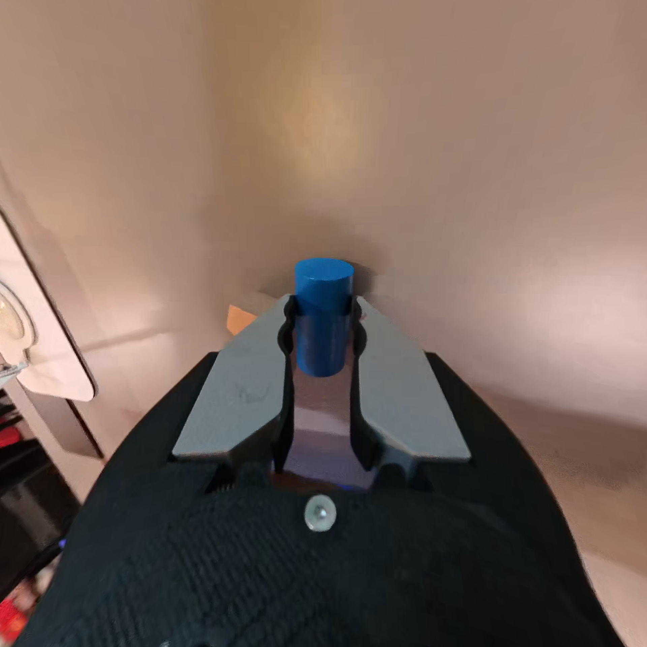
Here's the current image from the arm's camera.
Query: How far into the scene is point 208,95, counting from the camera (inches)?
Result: About 5.6 in.
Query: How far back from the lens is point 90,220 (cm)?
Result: That's 20.9 cm.
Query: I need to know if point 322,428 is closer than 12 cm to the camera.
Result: No
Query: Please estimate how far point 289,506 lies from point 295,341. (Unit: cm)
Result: About 11.0 cm.
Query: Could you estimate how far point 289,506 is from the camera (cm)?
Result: About 5.1 cm.
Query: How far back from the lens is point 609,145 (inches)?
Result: 4.0 in or so.
